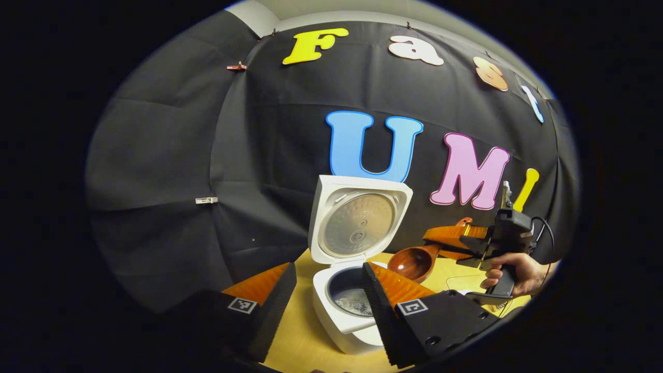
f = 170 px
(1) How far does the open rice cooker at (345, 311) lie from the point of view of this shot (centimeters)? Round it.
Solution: It's about 24 cm away.
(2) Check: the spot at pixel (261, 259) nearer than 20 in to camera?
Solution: no
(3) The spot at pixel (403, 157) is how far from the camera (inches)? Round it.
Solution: It's 20 in away.
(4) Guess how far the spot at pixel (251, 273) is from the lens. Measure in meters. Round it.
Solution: 0.69 m.
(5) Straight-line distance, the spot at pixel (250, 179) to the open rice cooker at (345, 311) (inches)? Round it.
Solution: It comes to 26 in.
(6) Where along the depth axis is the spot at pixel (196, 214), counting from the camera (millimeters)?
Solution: Around 492 mm.
